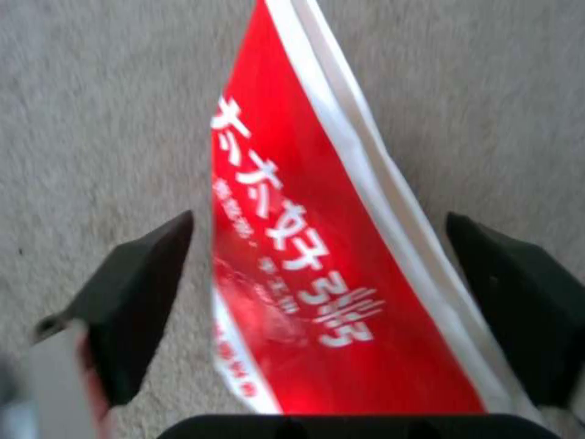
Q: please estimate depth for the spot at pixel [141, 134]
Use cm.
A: It's roughly 13.7 centimeters from the lens.
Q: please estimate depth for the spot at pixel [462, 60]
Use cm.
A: It's roughly 15.3 centimeters from the lens.
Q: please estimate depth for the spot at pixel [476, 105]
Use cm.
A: It's roughly 15.3 centimeters from the lens.
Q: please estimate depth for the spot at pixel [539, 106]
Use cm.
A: It's roughly 15.6 centimeters from the lens.
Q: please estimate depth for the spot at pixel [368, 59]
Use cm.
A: It's roughly 14.7 centimeters from the lens.
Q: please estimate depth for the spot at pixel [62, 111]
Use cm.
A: It's roughly 13.3 centimeters from the lens.
